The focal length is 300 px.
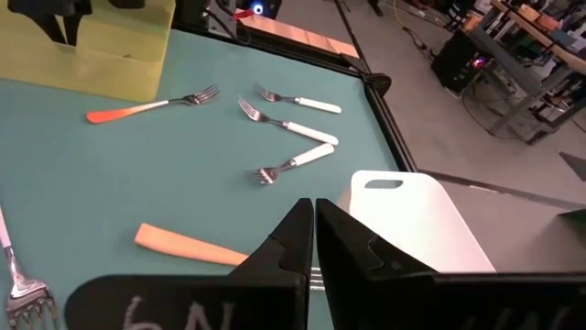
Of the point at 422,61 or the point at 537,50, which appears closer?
the point at 537,50

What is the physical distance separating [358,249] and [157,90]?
41.8 centimetres

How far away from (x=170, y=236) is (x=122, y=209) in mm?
60

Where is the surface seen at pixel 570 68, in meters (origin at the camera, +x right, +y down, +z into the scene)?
(2.262, -0.764, 2.389)

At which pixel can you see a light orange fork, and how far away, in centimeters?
(188,244), 28.3 centimeters

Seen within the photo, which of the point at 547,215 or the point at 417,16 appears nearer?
the point at 547,215

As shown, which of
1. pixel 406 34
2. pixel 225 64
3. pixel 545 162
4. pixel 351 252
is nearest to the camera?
pixel 351 252

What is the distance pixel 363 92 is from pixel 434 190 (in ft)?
1.026

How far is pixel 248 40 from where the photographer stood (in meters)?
0.560

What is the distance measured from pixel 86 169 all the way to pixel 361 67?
1.828ft

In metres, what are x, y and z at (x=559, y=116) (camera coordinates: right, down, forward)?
(2.602, -0.444, 2.856)

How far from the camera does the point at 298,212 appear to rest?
92 millimetres

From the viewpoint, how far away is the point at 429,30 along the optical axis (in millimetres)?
4379

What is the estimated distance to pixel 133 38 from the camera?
456 mm

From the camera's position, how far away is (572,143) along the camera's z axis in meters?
3.485

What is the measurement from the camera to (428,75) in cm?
324.1

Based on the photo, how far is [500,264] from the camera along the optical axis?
1.712 metres

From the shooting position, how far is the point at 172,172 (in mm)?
341
